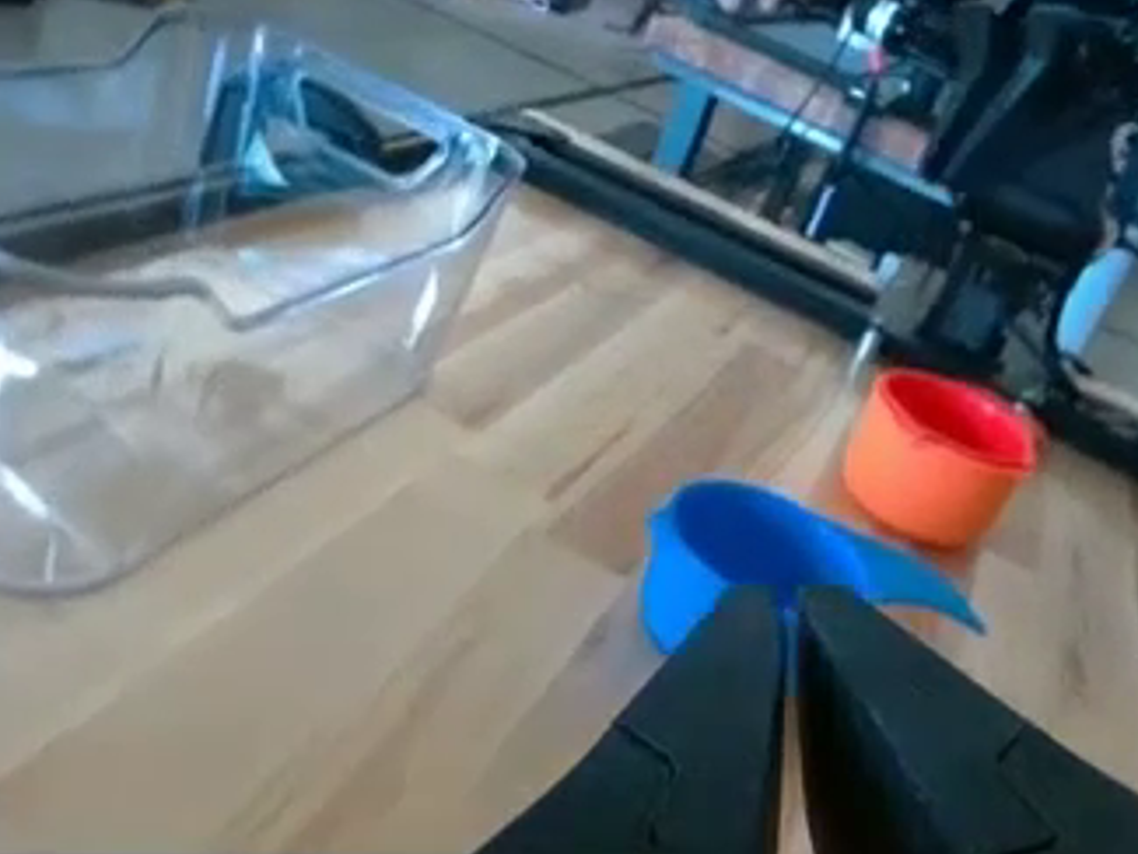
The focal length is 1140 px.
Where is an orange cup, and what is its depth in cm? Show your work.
Location: (940, 460)
Edge pixels: (860, 420), (1010, 495)
Size in the image = √((1010 - 860)² + (495 - 420)²) = 168 px
Actual size ≈ 7.9 cm
Distance = focal length × actual size / size in the image = 1140 × 7.9 / 168 = 53.6 cm
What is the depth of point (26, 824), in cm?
26.0
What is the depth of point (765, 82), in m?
1.822
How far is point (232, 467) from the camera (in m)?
0.400
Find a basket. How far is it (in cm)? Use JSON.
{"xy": [50, 292], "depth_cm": 26.8}
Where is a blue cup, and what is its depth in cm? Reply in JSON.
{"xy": [737, 537], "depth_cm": 42.7}
